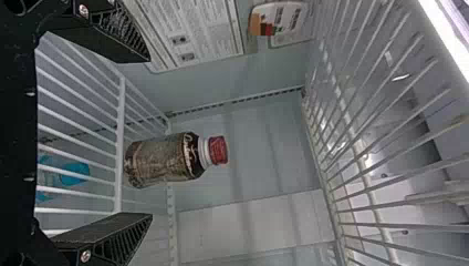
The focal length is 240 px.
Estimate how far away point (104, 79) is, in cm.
31.9
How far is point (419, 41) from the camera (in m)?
0.125
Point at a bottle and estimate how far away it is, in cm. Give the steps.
Position in the image: (166, 159)
Endpoints: (124, 166), (227, 150)
Span in the image = sqrt((227 - 124)**2 + (166 - 150)**2) = 104 px
True span ~ 12.9 cm
Distance = focal length * true span / span in the image = 240 * 12.9 / 104 = 29.8 cm
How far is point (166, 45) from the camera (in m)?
0.315
